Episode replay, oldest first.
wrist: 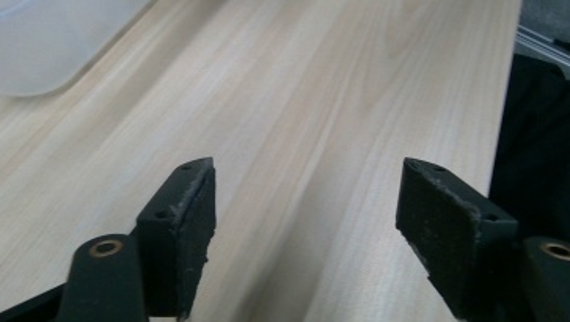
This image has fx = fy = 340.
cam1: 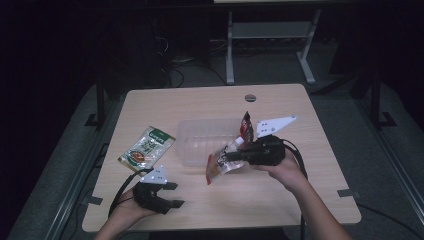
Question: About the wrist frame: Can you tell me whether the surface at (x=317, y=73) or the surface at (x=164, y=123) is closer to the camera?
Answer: the surface at (x=164, y=123)

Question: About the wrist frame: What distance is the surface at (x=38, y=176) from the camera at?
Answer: ~135 mm

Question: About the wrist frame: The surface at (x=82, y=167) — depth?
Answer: ~139 mm

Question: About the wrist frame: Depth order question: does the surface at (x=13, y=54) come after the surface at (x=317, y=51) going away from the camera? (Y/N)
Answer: N

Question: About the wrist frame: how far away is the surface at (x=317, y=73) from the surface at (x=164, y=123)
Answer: ~82 mm

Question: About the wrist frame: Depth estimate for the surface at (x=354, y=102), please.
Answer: ~176 mm

